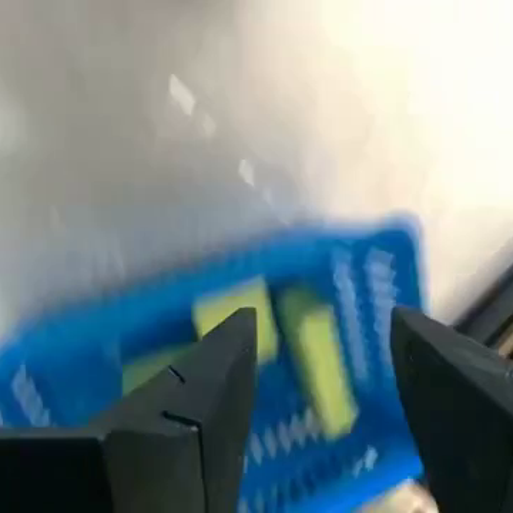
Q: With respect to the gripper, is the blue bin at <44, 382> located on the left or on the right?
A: Left!
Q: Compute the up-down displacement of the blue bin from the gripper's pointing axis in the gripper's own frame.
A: Move 55 mm down.
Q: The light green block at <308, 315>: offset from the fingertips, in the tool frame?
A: The gripper should go 4 mm to the left, 33 mm down and 68 mm forward.
